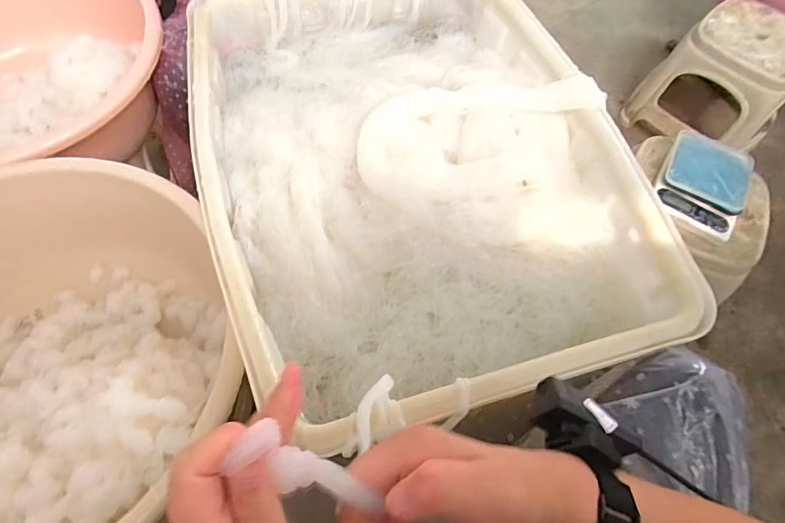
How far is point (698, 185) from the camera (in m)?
0.783
